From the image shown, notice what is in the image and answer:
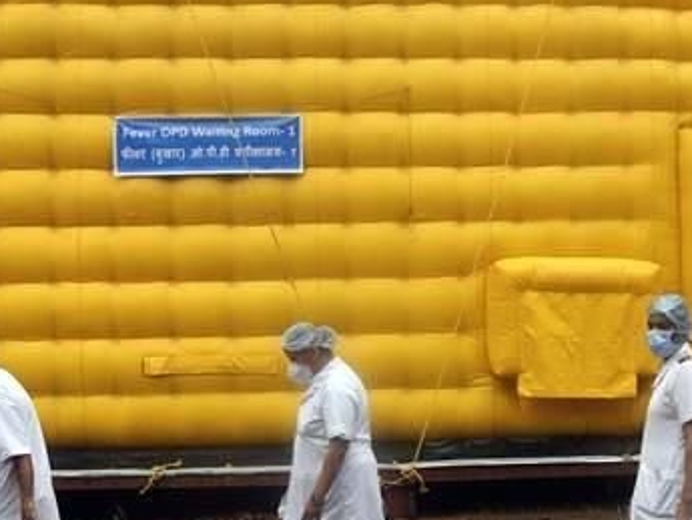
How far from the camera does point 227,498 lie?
10.1 metres

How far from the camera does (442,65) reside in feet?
32.9

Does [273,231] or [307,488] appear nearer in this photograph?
[307,488]

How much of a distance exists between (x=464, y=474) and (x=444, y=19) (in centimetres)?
313

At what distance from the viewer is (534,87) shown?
9976 millimetres

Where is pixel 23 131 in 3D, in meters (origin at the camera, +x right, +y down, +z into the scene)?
(-2.15, -0.86, 10.12)

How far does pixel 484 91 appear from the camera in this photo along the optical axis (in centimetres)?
1000

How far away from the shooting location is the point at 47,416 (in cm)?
1011

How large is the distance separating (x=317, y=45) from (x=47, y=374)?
9.49 feet

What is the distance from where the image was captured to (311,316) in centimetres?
996

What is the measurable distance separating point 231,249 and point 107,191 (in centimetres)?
92

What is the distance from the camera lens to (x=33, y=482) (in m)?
6.23

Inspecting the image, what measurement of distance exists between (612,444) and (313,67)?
131 inches

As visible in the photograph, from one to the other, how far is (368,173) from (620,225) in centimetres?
179

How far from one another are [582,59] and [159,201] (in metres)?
3.07

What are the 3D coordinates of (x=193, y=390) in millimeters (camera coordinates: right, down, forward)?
(-1025, 893, 10036)

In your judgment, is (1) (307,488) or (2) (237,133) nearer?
(1) (307,488)

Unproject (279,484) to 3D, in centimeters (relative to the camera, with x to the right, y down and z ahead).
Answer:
(-44, 152, 986)

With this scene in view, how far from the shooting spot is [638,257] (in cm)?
992

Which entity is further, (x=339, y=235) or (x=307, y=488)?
(x=339, y=235)

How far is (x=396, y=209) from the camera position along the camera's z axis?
32.8ft
